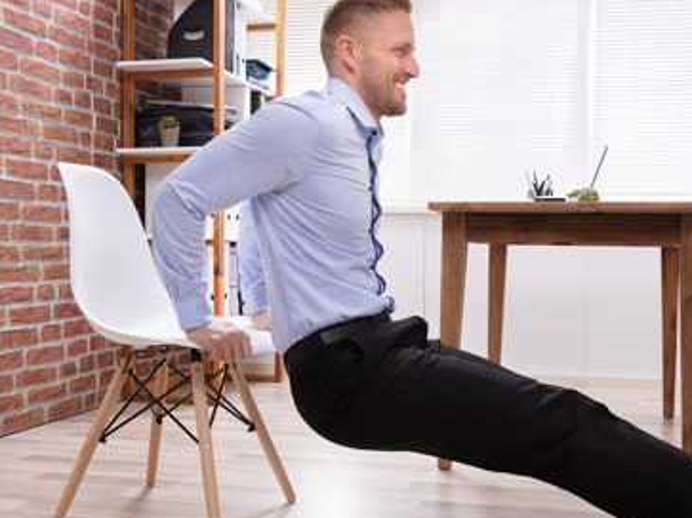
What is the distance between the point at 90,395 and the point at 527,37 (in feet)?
8.15

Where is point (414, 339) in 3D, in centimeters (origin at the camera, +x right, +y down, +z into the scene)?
(13, 15, 161)

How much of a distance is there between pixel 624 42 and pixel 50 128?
8.22 ft

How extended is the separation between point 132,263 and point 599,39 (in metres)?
2.62

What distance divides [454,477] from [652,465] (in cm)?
95

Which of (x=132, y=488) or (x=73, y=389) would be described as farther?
(x=73, y=389)

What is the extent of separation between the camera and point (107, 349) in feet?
11.4

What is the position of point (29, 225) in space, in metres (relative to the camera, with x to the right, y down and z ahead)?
(-1.05, -0.11, 2.99)

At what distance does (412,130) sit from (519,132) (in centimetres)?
52

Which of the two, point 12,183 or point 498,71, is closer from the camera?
point 12,183

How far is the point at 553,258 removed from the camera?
382 cm

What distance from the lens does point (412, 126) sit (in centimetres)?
420

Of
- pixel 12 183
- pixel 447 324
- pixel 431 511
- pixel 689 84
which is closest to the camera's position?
pixel 431 511

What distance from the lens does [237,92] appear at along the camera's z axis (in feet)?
12.1

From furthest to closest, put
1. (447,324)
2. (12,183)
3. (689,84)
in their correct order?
(689,84), (12,183), (447,324)

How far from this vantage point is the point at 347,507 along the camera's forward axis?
6.70 ft

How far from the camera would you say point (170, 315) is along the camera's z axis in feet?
7.67

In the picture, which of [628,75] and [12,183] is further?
[628,75]

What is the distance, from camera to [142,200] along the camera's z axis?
367 centimetres

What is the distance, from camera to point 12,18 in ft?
9.65

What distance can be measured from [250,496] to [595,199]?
4.40ft

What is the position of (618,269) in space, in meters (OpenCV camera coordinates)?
(1.22, 0.05, 3.74)

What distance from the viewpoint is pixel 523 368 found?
12.7 ft
